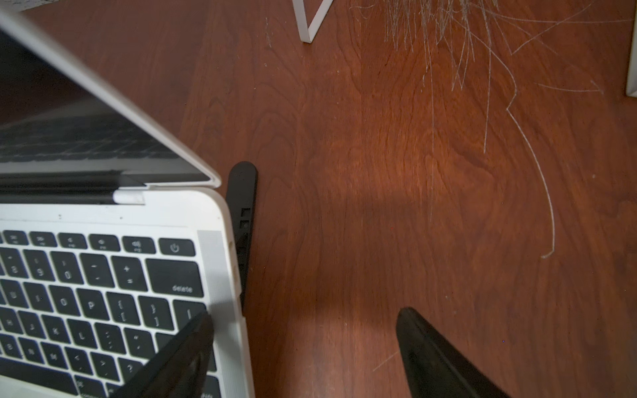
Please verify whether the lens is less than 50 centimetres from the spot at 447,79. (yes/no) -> Yes.
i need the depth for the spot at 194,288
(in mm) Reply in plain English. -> The spot at 194,288 has a depth from the camera of 113 millimetres.
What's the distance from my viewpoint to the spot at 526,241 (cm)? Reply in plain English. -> The camera sees the spot at 526,241 at a depth of 16.1 centimetres.
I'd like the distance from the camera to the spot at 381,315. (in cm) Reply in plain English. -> The depth of the spot at 381,315 is 16.5 centimetres.
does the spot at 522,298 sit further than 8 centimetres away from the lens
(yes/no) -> Yes.
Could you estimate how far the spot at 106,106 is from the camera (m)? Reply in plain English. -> The spot at 106,106 is at a depth of 0.062 metres.
